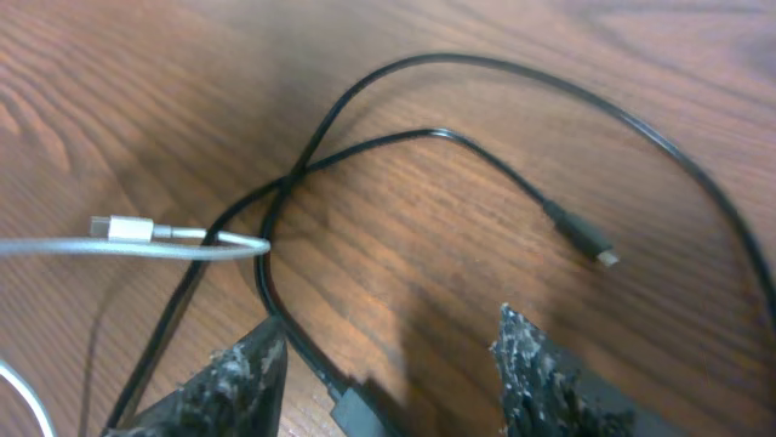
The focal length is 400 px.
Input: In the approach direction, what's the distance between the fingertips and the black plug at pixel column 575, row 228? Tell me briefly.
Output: Close to 7.5 cm.
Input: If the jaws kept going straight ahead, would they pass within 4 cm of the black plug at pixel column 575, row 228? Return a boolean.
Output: false
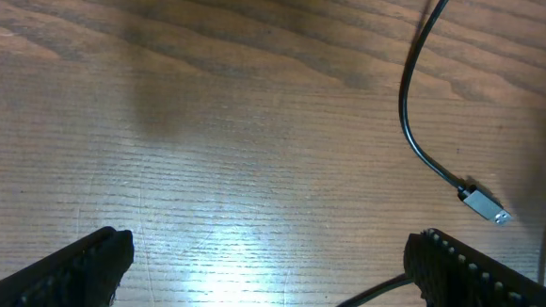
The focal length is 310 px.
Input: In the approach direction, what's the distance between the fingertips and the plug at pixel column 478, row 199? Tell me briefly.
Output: Close to 10.4 cm.
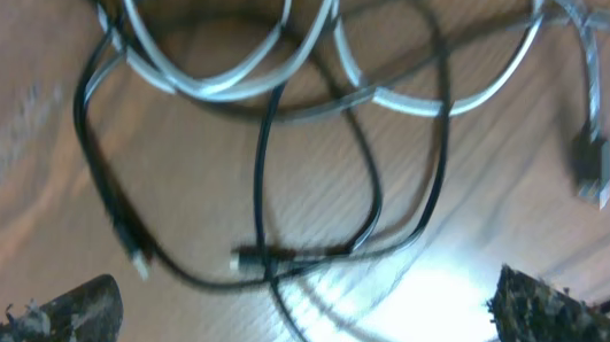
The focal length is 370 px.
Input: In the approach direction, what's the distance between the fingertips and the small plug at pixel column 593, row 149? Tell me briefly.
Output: Close to 11.1 cm.
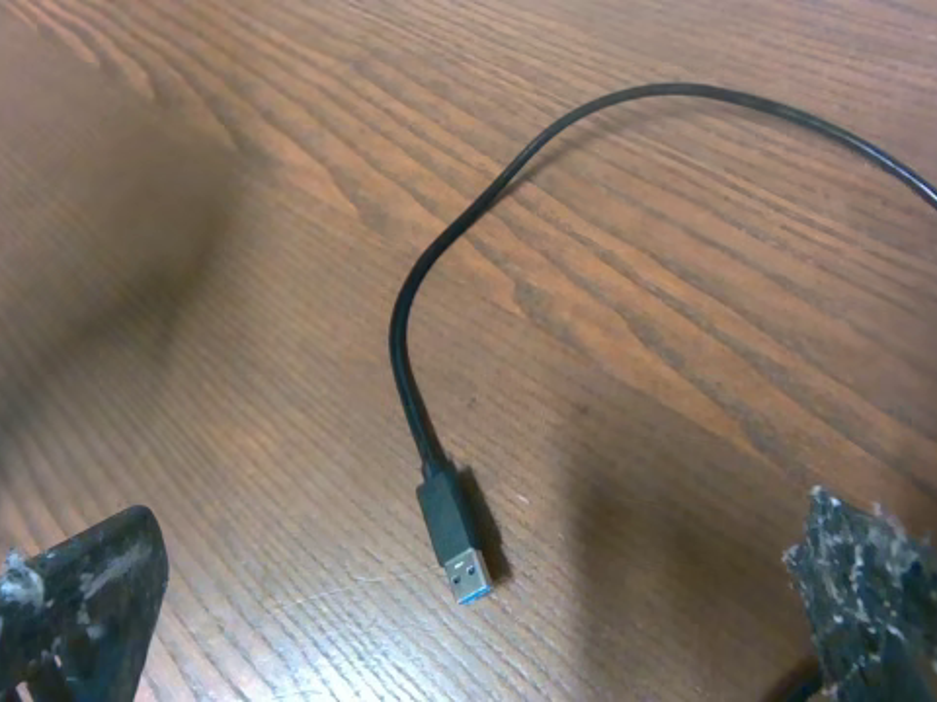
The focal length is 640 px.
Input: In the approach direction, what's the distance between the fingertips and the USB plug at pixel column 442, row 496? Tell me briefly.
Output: Close to 9.0 cm.
